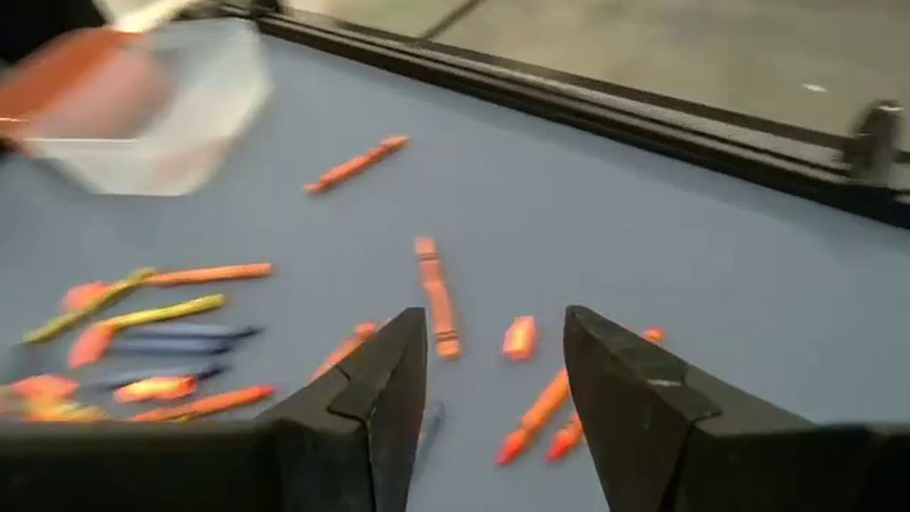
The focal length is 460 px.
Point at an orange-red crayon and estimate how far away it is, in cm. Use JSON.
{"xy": [393, 142], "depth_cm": 38.9}
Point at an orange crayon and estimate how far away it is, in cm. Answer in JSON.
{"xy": [560, 445], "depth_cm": 22.2}
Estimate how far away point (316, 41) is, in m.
0.53
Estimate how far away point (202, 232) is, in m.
0.36
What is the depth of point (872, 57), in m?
1.64
